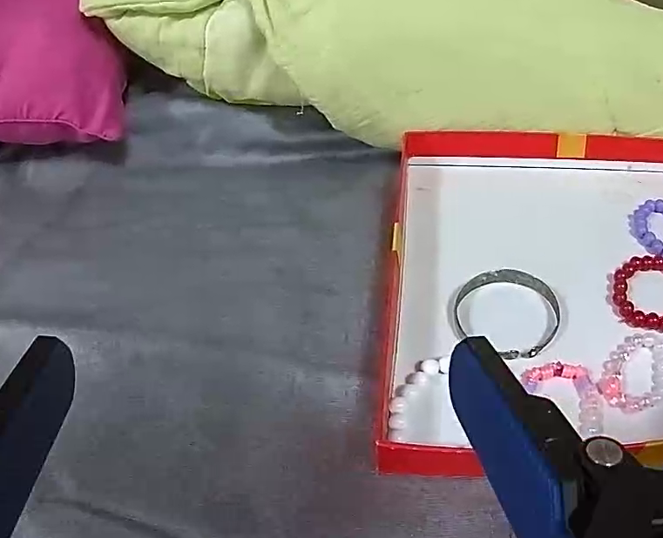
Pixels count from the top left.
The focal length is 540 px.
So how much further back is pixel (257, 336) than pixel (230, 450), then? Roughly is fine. It's 6 cm farther away.
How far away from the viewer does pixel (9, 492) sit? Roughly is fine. 7 cm or so.
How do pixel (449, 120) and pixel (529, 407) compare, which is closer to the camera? Going with pixel (529, 407).
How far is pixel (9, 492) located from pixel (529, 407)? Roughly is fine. About 9 cm apart.
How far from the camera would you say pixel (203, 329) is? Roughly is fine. Estimated at 31 cm.
